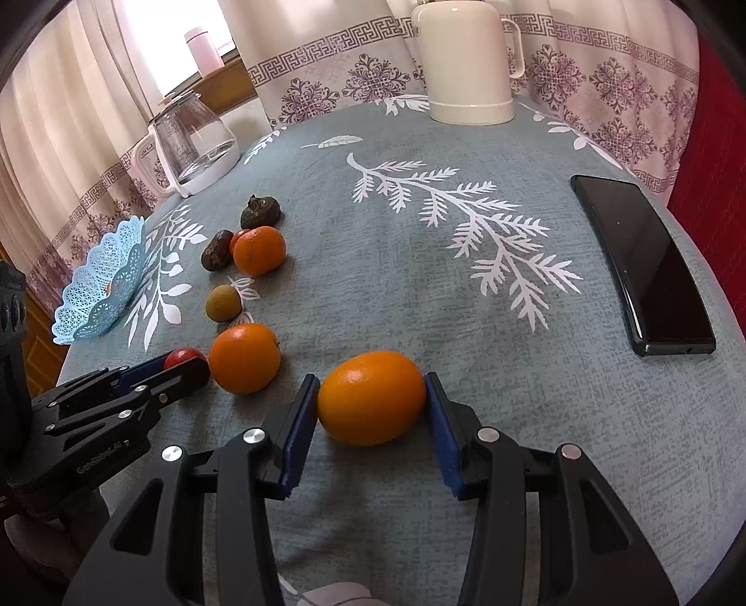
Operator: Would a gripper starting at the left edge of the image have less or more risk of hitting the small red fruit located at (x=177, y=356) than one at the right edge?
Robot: More.
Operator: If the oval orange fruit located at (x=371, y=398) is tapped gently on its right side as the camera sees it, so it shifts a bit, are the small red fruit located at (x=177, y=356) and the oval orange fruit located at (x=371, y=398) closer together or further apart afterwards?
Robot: Closer together.
